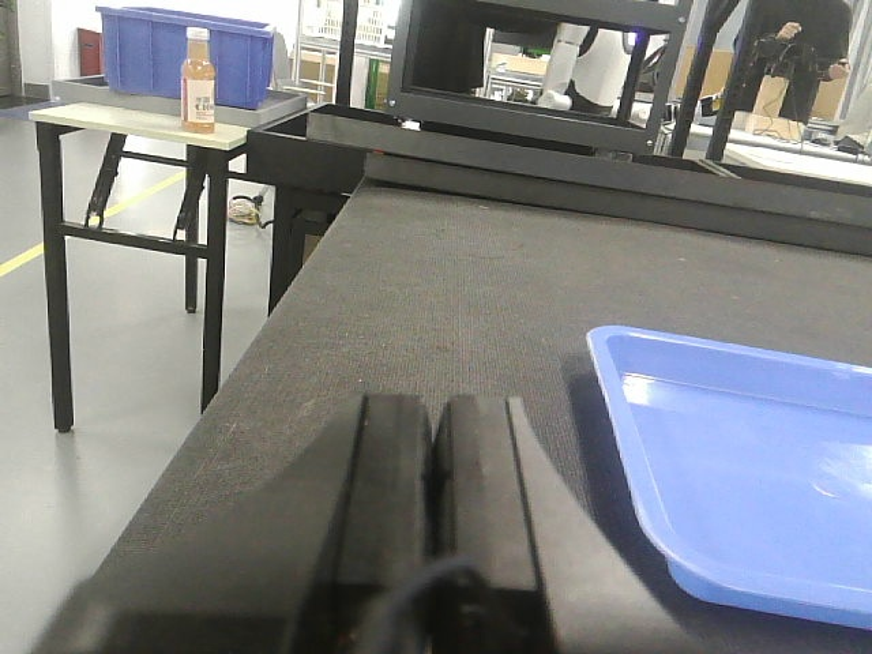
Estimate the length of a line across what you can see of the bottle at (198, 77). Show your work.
Physical span ~ 19.4 cm
Opposite edges: (198, 29), (198, 131)
Span in pixels = 131 - 29 = 102 px
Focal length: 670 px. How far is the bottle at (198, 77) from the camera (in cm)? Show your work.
Depth = focal length * physical span / span in pixels = 670 * 19.4 / 102 = 127.4 cm
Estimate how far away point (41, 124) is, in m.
1.387
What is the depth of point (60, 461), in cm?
153.6
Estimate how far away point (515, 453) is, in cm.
9.5
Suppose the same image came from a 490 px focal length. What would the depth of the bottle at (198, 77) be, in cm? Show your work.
Depth = focal length * physical span / span in pixels = 490 * 19.4 / 102 = 93.2 cm
